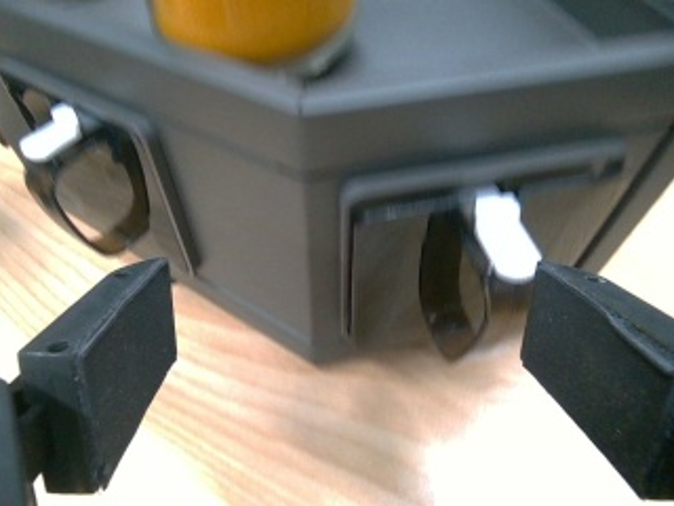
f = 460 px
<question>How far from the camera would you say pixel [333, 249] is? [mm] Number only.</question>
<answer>124</answer>
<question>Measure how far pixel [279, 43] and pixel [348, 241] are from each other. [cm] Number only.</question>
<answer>6</answer>
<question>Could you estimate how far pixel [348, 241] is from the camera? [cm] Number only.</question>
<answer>12</answer>
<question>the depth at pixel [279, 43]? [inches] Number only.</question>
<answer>5</answer>
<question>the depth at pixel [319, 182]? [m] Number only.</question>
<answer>0.11</answer>
